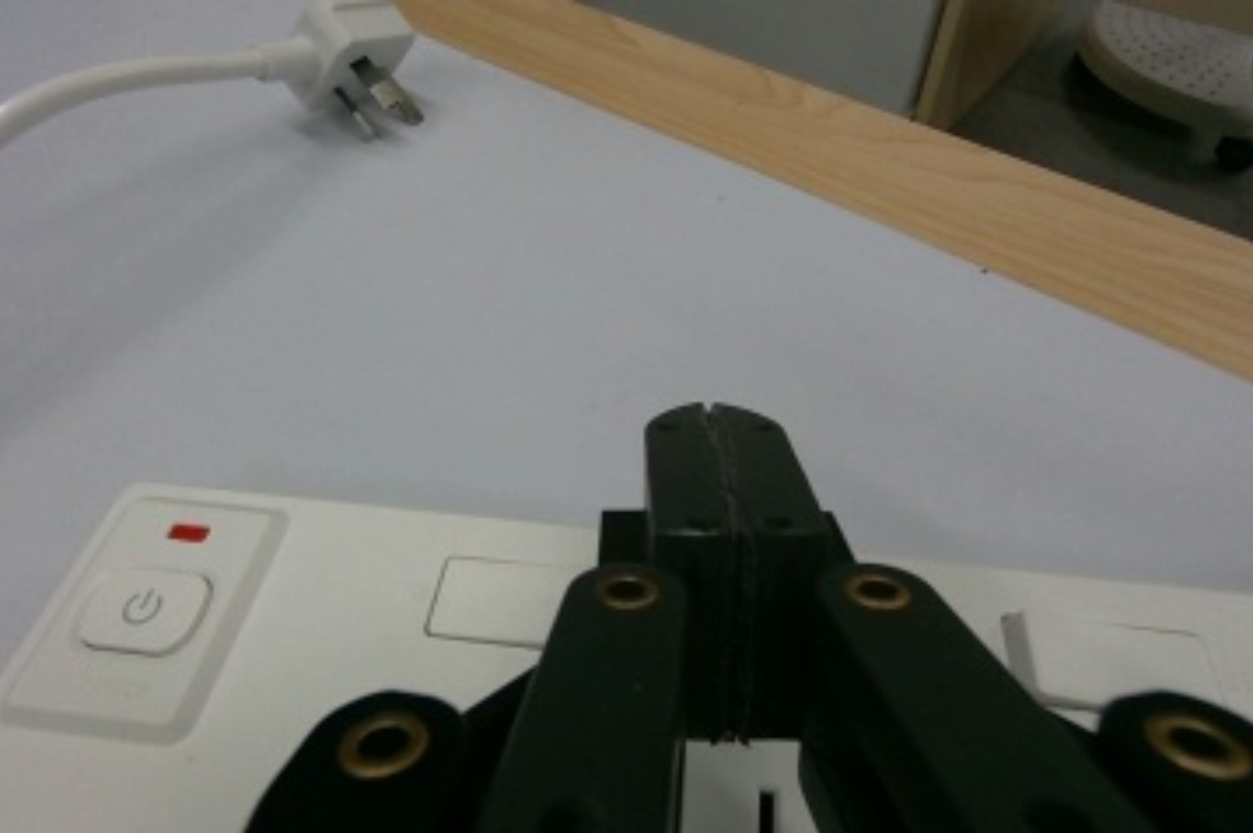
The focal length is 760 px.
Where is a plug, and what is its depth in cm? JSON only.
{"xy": [341, 78], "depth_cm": 23.9}
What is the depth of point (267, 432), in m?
0.173
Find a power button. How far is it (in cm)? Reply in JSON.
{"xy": [145, 603], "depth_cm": 11.7}
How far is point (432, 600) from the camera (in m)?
0.119
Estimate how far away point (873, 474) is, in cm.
16.4
